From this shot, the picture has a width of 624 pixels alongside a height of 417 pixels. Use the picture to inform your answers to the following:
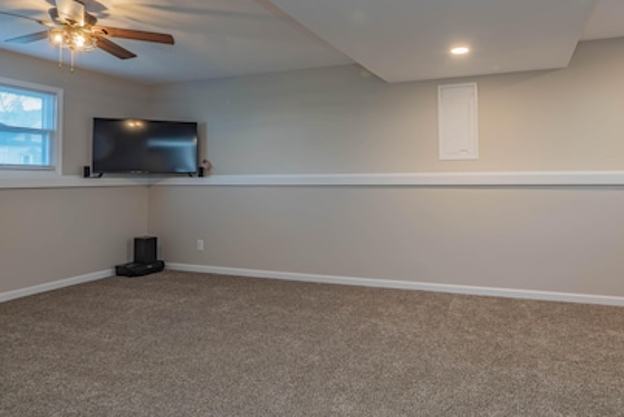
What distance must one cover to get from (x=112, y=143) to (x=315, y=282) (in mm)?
2849

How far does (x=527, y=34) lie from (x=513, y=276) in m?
2.25

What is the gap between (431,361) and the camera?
2.67 metres

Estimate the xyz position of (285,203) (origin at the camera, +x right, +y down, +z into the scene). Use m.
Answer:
(-0.26, -0.07, 4.96)

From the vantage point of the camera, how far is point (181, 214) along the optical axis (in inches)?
224

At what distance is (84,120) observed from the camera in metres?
5.19

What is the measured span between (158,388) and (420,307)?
2.10 metres

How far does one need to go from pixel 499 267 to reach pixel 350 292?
149 cm

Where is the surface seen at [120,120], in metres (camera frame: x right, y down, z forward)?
(-2.17, -1.06, 5.21)

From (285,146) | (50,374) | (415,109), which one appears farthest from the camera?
(285,146)

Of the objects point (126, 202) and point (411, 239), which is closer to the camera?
point (411, 239)

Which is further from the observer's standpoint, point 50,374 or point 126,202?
point 126,202

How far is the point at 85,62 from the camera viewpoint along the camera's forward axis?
4.76 meters

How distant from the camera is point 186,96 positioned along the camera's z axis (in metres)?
5.56

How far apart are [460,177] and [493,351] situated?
1.75 m

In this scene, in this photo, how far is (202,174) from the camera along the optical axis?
5476mm

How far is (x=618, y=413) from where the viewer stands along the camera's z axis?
196 cm

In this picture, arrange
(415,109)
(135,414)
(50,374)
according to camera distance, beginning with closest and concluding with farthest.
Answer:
(135,414) < (50,374) < (415,109)

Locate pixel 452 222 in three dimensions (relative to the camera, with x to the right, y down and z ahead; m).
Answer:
(1.42, 0.14, 4.05)

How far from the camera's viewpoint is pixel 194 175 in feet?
18.1

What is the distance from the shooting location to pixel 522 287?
12.4 feet

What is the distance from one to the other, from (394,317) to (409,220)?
1119 millimetres

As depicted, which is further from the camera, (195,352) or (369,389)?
(195,352)
